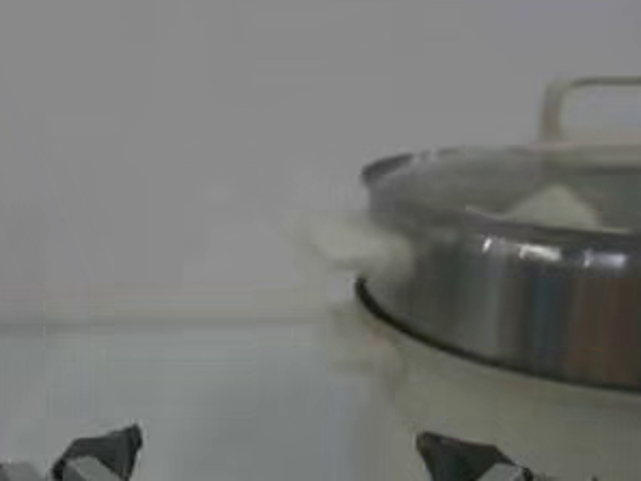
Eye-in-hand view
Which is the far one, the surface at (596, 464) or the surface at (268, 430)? the surface at (268, 430)
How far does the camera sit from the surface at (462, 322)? approx. 350 mm
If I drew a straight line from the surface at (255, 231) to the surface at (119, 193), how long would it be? approx. 149 mm
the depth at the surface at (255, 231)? approx. 763 mm
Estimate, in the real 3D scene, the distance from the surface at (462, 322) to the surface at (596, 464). approx. 87 mm
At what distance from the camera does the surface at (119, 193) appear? approx. 732 mm
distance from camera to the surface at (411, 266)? approx. 371 mm
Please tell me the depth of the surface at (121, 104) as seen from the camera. approx. 710 mm
